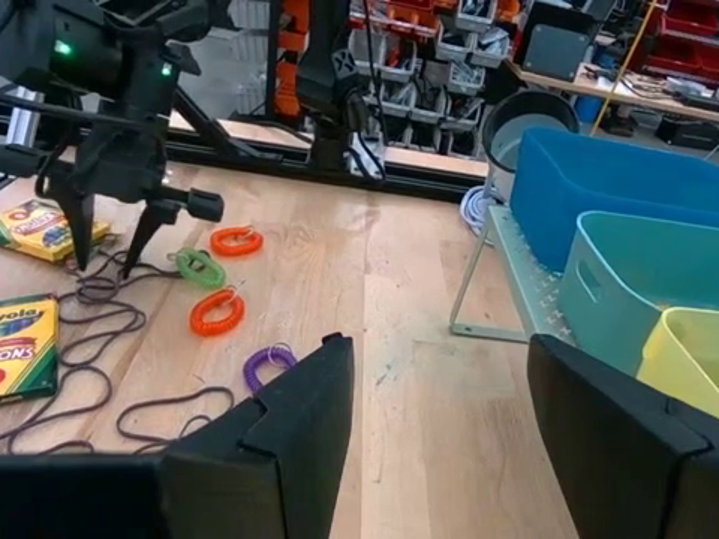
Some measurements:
range to point (187, 340): 43 centimeters.
camera-to-point (72, 74) distance: 37 centimeters.
point (241, 390) compared to point (545, 38), nearer: Point (241, 390).
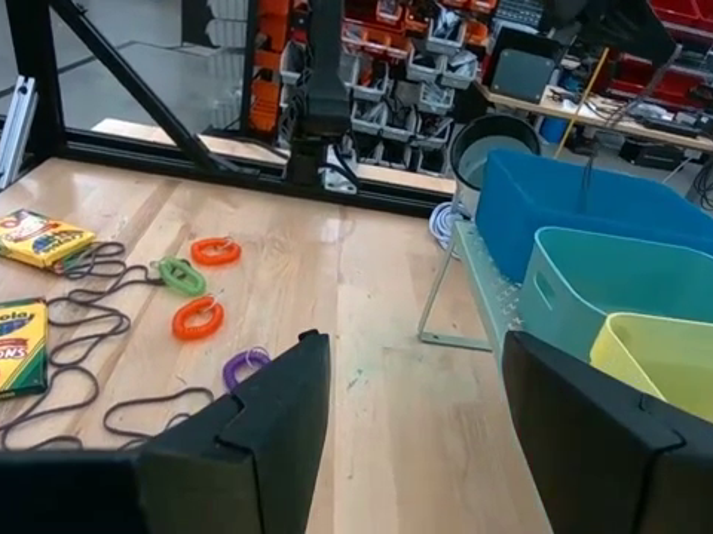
range to point (187, 236): 59 centimeters.
camera-to-point (483, 238) distance: 42 centimeters.
point (134, 441) compared to point (413, 284), nearer: Point (134, 441).
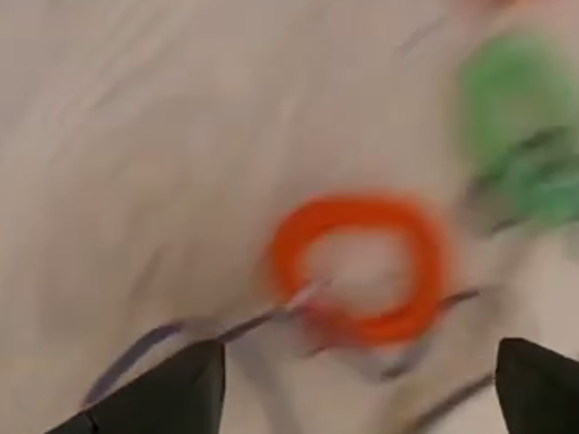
range to point (509, 89): 17 centimeters.
camera-to-point (447, 355) distance: 18 centimeters.
